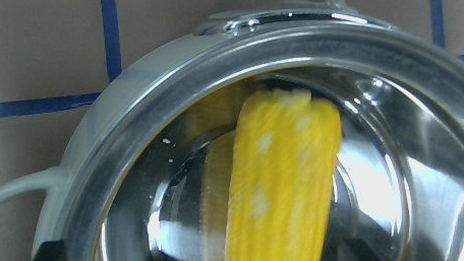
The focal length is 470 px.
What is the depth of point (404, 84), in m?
0.234
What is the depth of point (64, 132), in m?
0.316
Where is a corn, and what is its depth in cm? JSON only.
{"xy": [287, 140], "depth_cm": 23.0}
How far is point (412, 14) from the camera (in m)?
0.350
